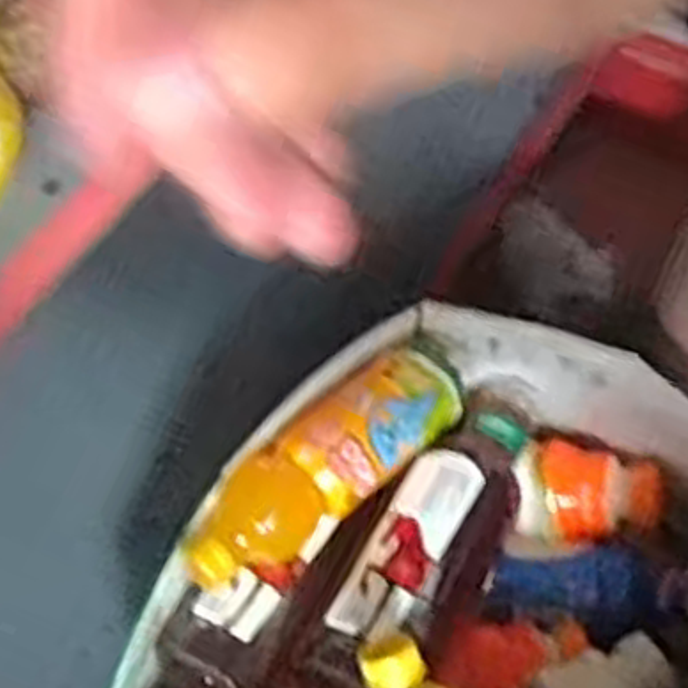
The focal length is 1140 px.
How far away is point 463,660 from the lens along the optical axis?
2.366 ft

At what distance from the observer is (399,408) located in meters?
0.695

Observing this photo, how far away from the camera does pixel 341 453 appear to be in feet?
2.229

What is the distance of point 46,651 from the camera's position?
0.824m

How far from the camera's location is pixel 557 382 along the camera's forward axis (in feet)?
2.515

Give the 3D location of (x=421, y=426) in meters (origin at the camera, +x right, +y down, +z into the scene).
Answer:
(0.048, 0.051, 0.703)

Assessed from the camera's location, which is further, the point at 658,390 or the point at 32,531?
the point at 32,531

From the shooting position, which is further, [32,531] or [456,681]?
[32,531]

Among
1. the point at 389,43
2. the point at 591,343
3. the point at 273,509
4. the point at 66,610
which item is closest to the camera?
the point at 389,43

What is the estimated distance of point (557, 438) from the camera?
79.6 cm

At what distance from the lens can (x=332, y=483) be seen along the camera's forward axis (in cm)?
67.3

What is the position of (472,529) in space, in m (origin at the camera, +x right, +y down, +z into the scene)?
(0.078, 0.113, 0.695)

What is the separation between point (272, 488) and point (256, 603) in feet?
0.230

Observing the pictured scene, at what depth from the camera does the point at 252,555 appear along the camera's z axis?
0.661 m

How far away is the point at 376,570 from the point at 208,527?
102 mm

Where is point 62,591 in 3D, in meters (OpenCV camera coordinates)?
(-0.207, 0.182, 0.836)

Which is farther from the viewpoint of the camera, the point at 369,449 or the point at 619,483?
the point at 619,483

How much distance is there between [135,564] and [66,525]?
5.9cm

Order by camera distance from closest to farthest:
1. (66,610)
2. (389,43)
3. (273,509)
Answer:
(389,43)
(273,509)
(66,610)

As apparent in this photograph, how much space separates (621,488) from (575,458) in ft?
0.126

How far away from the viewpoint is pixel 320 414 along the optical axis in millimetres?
682

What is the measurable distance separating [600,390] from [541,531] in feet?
0.337

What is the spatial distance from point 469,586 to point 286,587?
0.438 feet
